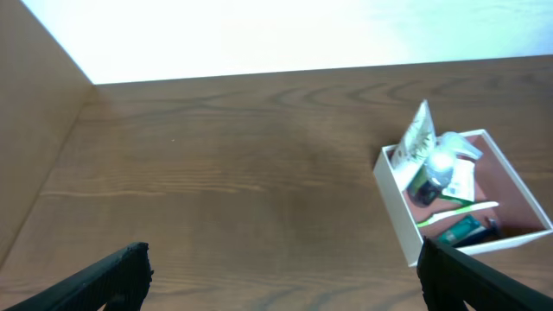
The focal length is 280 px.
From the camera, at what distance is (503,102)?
63.5 cm

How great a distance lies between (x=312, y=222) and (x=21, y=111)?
63.4cm

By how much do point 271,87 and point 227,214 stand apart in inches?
13.84

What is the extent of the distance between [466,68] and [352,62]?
0.282 m

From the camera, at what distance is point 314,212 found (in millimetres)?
541

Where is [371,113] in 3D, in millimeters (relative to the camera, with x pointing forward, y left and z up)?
(655, -217, 99)

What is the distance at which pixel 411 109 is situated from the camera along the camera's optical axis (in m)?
0.649

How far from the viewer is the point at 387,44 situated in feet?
2.240

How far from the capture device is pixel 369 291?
0.459 m

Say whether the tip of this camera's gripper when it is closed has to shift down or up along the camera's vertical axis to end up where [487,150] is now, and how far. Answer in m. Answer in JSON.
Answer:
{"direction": "up", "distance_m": 0.043}

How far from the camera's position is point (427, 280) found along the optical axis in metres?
0.090

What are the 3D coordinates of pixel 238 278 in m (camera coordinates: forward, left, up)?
(0.490, 0.070, -0.215)

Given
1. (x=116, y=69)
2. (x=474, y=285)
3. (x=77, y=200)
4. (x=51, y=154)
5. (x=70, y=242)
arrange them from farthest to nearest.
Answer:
(x=116, y=69) > (x=51, y=154) > (x=77, y=200) > (x=70, y=242) > (x=474, y=285)

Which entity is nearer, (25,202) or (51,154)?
(25,202)

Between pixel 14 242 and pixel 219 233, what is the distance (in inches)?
16.64

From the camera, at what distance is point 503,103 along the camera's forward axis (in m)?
0.634

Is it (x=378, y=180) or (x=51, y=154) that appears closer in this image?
(x=378, y=180)

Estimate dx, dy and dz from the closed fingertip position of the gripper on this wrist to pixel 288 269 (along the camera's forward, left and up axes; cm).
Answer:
(39.4, -1.9, -16.6)

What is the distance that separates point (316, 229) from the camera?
523 mm

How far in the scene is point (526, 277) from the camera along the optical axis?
0.449 meters

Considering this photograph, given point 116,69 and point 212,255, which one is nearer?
point 212,255

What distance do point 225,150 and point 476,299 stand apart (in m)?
0.597

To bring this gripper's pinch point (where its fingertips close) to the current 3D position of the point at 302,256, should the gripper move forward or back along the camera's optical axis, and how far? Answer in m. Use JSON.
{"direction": "forward", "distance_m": 0.404}

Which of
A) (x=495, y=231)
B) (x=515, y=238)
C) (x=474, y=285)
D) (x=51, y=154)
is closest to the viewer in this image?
(x=474, y=285)

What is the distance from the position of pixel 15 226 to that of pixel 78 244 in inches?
5.44

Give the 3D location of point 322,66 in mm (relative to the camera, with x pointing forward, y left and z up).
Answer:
(742, -118, 235)

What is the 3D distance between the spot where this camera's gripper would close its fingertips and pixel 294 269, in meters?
0.427
